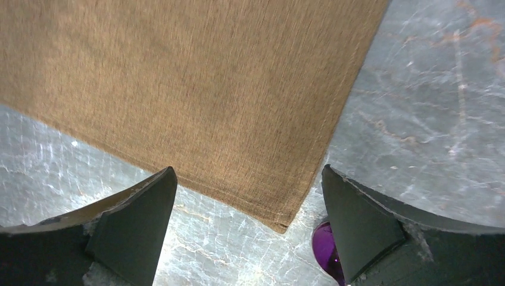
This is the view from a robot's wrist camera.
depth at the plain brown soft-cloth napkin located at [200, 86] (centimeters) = 21
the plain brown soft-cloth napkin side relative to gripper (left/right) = left
